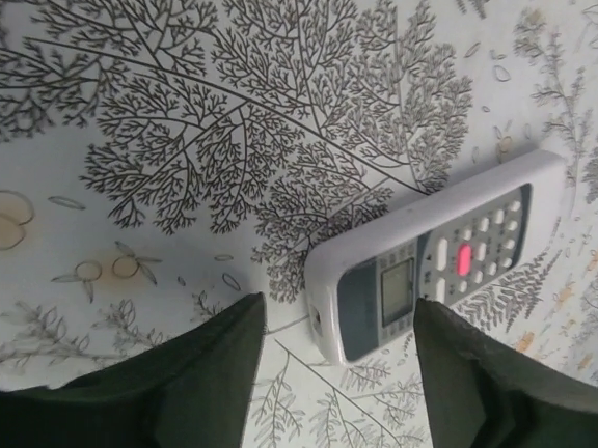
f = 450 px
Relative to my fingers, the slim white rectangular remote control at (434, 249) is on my right.
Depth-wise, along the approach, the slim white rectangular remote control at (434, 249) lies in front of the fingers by 30 mm.
